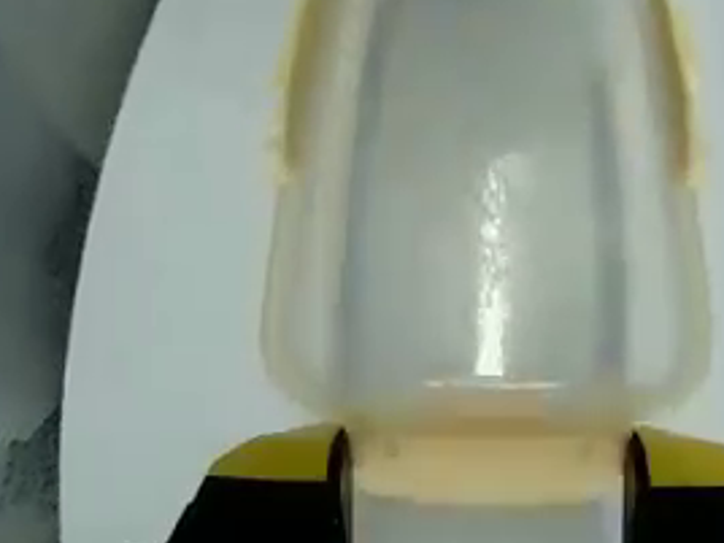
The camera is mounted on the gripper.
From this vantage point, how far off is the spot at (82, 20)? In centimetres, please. I'd estimate 27.2 centimetres.
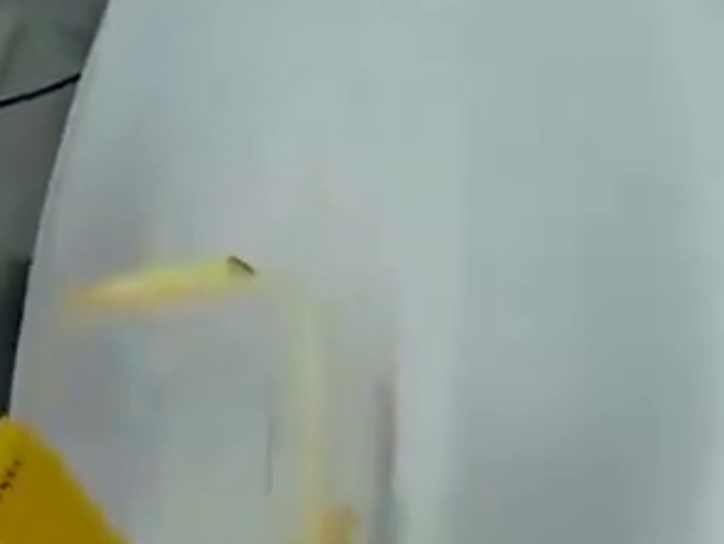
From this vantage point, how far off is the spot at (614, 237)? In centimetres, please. I'd estimate 17.8 centimetres.
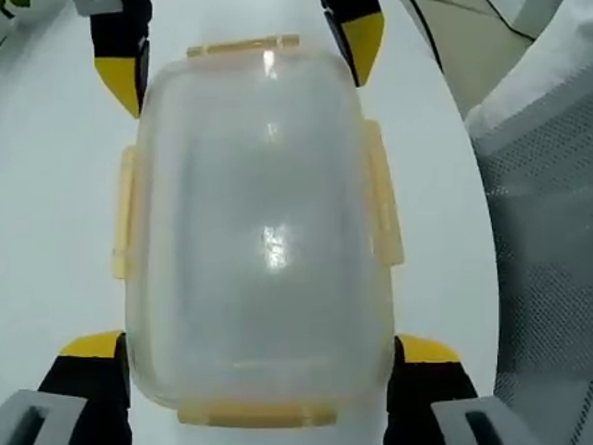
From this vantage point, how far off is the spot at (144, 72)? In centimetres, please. I'd estimate 10.7 centimetres.
